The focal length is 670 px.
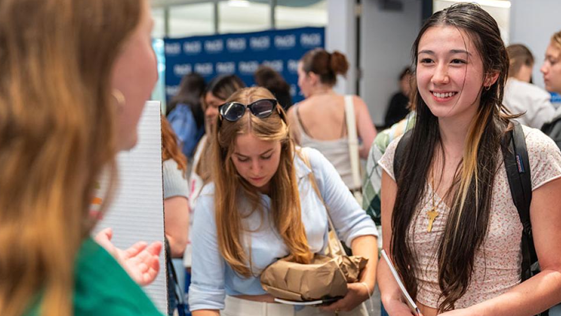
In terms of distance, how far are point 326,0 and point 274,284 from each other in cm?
685

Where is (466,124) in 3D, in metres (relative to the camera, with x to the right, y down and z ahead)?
(0.48, -0.09, 1.74)

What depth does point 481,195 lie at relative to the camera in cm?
163

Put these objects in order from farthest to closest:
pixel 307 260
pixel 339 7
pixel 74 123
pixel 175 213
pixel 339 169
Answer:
pixel 339 7 > pixel 339 169 > pixel 175 213 > pixel 307 260 > pixel 74 123

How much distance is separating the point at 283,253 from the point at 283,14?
8.29 metres

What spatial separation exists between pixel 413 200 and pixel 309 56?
3161mm

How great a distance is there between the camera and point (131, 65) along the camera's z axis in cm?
77

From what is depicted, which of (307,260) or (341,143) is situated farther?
(341,143)

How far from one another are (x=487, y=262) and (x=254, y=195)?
2.59 feet

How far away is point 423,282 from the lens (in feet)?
5.79

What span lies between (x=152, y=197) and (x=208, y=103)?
2483mm

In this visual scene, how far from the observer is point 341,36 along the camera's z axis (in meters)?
8.26

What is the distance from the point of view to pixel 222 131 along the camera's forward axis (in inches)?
85.6

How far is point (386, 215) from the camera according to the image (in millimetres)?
1886

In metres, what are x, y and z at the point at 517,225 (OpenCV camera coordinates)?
(0.58, 0.16, 1.64)

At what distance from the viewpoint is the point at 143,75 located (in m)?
0.79

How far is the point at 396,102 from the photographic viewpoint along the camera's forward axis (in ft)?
26.1

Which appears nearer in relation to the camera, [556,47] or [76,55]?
[76,55]

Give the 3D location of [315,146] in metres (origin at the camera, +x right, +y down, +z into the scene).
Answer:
(0.22, -0.07, 4.24)

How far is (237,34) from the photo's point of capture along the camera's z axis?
377 inches

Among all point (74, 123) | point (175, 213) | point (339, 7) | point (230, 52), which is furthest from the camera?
point (230, 52)

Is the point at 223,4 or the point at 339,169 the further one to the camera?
the point at 223,4

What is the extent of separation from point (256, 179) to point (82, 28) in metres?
1.49
